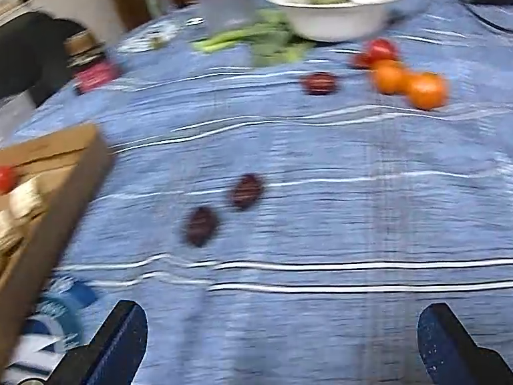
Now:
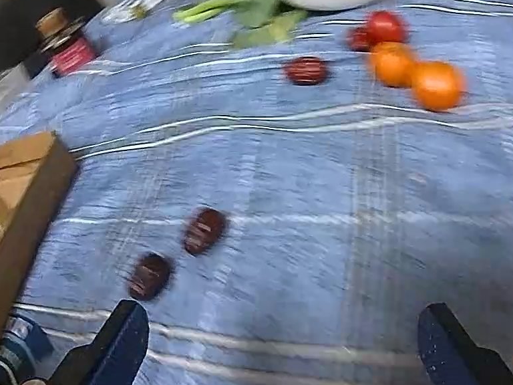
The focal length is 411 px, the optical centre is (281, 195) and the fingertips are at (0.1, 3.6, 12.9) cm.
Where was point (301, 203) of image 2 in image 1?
[327, 170]
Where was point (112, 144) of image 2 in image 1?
[148, 140]
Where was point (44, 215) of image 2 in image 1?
[83, 196]
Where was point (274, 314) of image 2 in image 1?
[312, 244]
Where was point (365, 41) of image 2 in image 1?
[366, 63]
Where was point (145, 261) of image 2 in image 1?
[196, 216]
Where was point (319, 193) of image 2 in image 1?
[341, 163]
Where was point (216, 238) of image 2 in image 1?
[258, 197]
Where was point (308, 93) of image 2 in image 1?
[322, 99]
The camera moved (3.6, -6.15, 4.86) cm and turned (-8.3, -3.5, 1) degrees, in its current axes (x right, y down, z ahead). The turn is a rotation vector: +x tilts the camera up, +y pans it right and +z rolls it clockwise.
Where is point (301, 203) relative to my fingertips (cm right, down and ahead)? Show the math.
Same point in image 1: (327, 170)
Lens distortion: small
Without the rotation = (327, 170) rotated by (8.3, 3.5, -1) degrees = (353, 108)
Shift in y = 108 − 203 = -95 px
Pixels from centre = 108 − 195 = -87 px
Depth = (focal length × move down − pixels from centre × move ahead) / shift = (411 × (-6.15) − (-87) × 4.86) / (-95) = (-2527.65 − (-422.82)) / (-95) = -2104.83 / (-95) = 22.2 cm
Right of the camera = (x − centre x) × depth / focal length = (301 − 281) × 22.2 / 411 = 1.1 cm
Down from the camera = (y − centre y) × depth / focal length = (203 − 195) × 22.2 / 411 = 0.4 cm
From the fingertips = (right, down, depth) − fingertips = (1.1, 0.4, 22.2) − (0.1, 3.6, 12.9) = (1.0, -3.2, 9.3) cm
Between the fingers? no
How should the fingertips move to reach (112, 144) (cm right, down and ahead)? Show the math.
Same point in image 1: (148, 140)
Lens distortion: large, but it mostly cancels out here
Without the rotation = (148, 140) rotated by (8.3, 3.5, -1) degrees = (170, 81)
Shift in y = 81 − 144 = -63 px
Pixels from centre = 81 − 195 = -114 px
Depth = (focal length × move down − pixels from centre × move ahead) / shift = (411 × (-6.15) − (-114) × 4.86) / (-63) = (-2527.65 − (-554.04)) / (-63) = -1973.61 / (-63) = 31.3 cm
Right of the camera ≈ -13.8 cm
Down from the camera ≈ -4.2 cm
From the fingertips = (right, down, depth) − fingertips = (-13.8, -4.2, 31.3) − (0.1, 3.6, 12.9) = (-13.9, -7.8, 18.4) cm
Between the fingers? no
